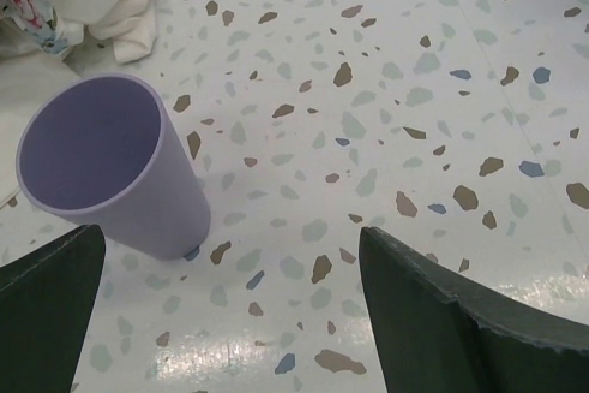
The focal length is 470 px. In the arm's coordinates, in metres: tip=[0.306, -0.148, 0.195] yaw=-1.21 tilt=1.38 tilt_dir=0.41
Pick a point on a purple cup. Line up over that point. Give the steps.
Purple cup: pixel (102, 159)
Going straight down, the gripper lands at: (304, 339)
Error right in the image ~ -0.119 m
Error up in the image ~ 0.105 m
Image right, in the arm's axes = (cos(yaw), sin(yaw)) = (cos(-1.21), sin(-1.21)) = (0.353, -0.936)
Image up, in the arm's axes = (-sin(yaw), cos(yaw)) = (0.936, 0.353)
Move = error right * image right + error up * image up = -0.119 * (0.353, -0.936) + 0.105 * (0.936, 0.353) = (0.056, 0.148) m
New position = tip + move = (0.306, -0.148) + (0.056, 0.148) = (0.362, 0.000) m
Distance to move = sqrt(0.056**2 + 0.148**2) = 0.158 m
Lined up before the move (within 0.02 m)? 0.158 >= 0.02, so no
